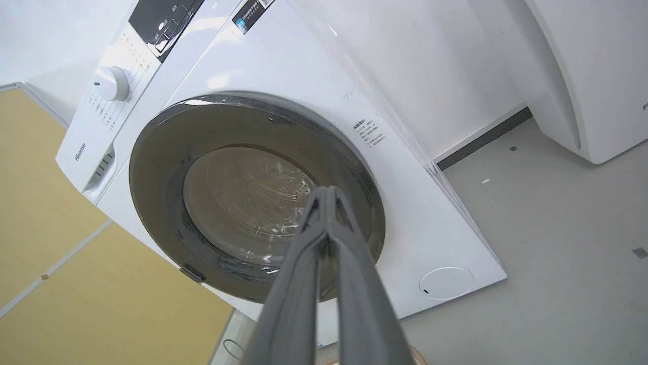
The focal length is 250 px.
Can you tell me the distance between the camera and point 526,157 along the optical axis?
28.11 inches

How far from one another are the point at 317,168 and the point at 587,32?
54.2 centimetres

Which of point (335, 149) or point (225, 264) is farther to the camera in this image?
point (225, 264)

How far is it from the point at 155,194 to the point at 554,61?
0.799 m

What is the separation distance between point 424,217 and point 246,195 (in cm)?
35.7

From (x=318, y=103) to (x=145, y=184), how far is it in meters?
0.354

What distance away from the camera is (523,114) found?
82.3cm

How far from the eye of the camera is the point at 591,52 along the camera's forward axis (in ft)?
1.413

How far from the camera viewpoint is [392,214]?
18.29 inches

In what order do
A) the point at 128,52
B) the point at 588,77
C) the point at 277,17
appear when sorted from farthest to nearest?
the point at 588,77
the point at 128,52
the point at 277,17

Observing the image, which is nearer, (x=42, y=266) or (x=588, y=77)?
(x=588, y=77)

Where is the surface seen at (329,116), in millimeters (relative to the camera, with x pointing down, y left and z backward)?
(-96, -12, -381)

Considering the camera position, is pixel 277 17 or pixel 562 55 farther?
pixel 562 55

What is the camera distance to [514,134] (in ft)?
2.644

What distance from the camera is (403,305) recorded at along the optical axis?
0.604 meters

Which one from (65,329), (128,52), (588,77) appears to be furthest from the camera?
(65,329)

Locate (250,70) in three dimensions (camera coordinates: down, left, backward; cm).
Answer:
(-16.0, 10.4, -36.4)

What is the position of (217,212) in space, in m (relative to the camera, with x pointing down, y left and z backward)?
(0.072, 0.228, -0.545)

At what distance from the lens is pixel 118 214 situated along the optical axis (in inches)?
21.73

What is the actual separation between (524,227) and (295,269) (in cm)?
72.0

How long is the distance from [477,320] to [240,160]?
1.945 ft

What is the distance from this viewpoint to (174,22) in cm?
35.1

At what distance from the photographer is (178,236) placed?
1.758 ft
